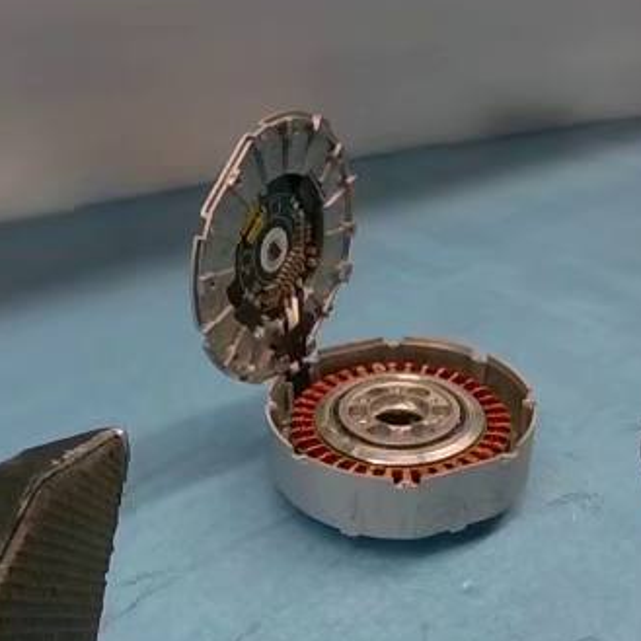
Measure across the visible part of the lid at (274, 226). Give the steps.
Physical size ≈ 9.1 cm
Opposite edges: (256, 380), (289, 113)
Size in the image = √((289 − 256)² + (380 − 113)²) = 269 px
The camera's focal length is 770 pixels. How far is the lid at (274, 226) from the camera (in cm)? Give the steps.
Distance from the camera = focal length × physical size / size in the image = 770 × 9.1 / 269 = 26.0 cm
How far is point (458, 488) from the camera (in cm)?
23.8
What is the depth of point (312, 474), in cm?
24.5
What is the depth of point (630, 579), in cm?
23.9
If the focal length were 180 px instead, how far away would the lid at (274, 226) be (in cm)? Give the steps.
Distance from the camera = focal length × physical size / size in the image = 180 × 9.1 / 269 = 6.1 cm
